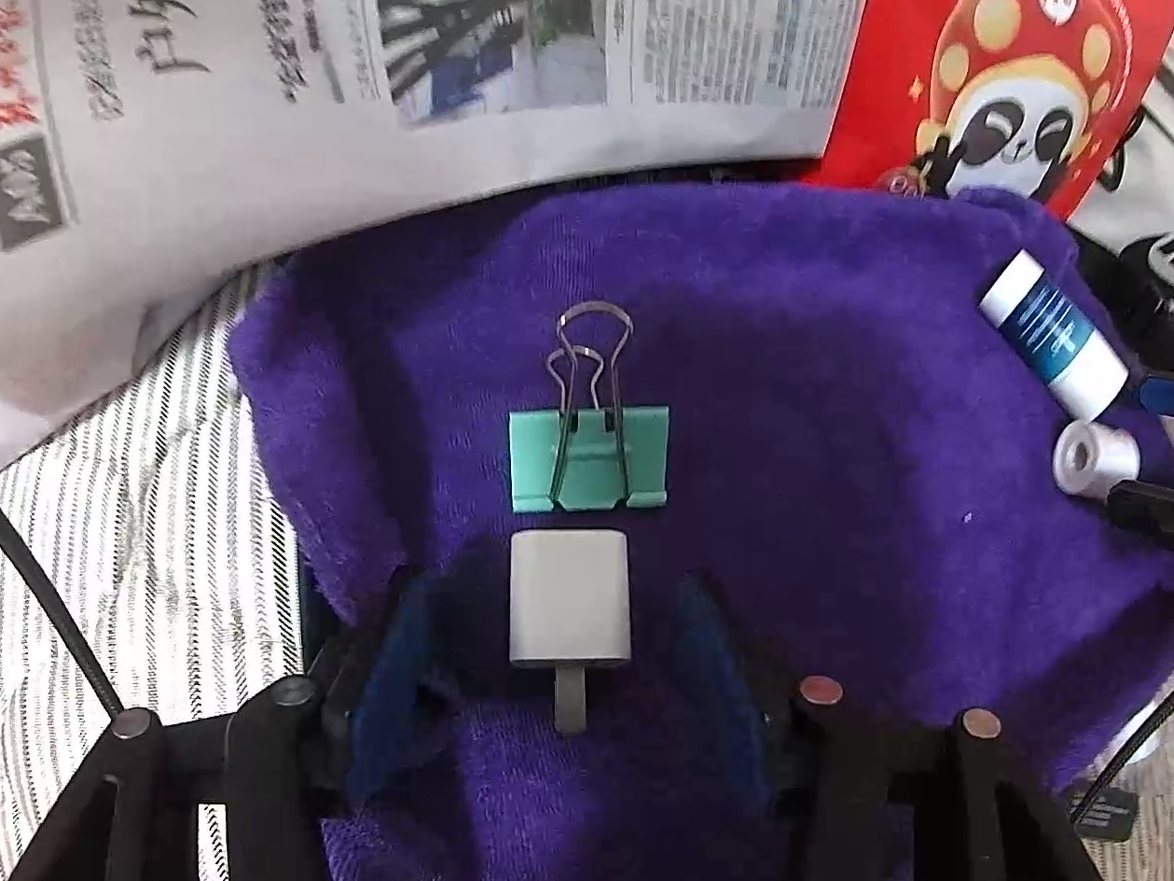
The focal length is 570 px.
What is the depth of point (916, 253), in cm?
19.5
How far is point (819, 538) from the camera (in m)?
0.15
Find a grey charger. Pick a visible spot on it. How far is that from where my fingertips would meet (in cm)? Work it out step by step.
Where the fingertips would meet: at (554, 581), depth ~ 13.1 cm
Grey charger: at (570, 611), depth ~ 11.4 cm
Forward = object depth - fingertip depth = 11.4 - 13.1 = -1.7 cm
Right of the fingertips ~ 0.3 cm
Down from the fingertips ~ 0.2 cm
Straight-line distance = sqrt(forward**2 + right**2 + down**2) = sqrt((-1.7)**2 + 0.3**2 + 0.2**2) = 1.7 cm
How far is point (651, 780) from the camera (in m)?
0.12
